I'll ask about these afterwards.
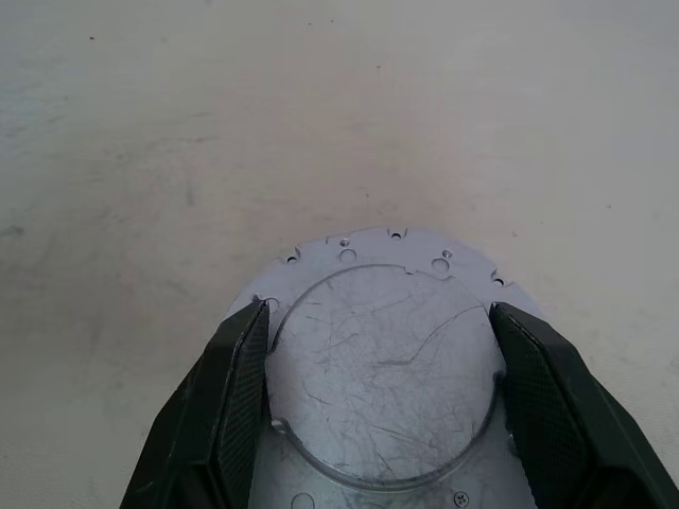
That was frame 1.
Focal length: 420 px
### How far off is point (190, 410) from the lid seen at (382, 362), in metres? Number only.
0.042

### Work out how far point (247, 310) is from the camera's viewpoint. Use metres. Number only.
0.099

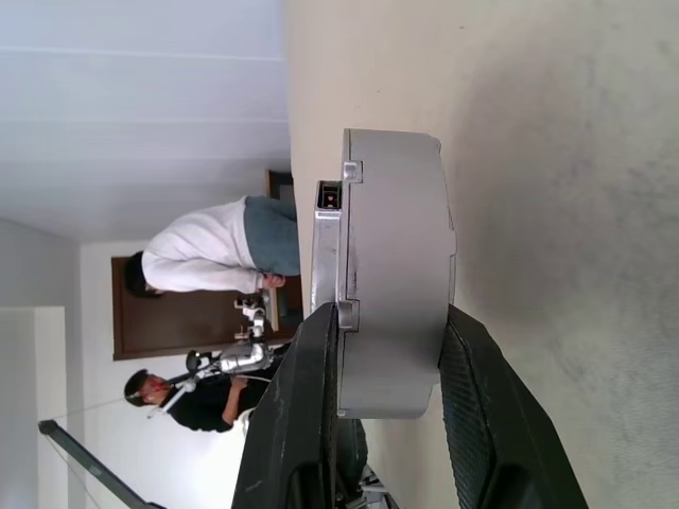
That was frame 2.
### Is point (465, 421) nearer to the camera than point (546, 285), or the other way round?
point (465, 421)

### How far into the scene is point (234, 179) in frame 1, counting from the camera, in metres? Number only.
0.169

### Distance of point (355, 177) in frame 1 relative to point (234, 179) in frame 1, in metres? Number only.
0.049

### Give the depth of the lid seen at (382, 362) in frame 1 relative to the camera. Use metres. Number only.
0.092

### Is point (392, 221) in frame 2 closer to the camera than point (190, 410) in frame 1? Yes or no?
no

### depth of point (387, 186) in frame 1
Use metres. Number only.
0.168

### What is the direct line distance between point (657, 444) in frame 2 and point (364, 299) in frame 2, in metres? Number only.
0.072

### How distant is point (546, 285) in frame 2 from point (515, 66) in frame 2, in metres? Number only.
0.071

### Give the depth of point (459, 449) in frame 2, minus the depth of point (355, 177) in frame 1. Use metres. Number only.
-0.096

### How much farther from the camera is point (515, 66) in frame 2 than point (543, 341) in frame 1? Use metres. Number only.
0.050

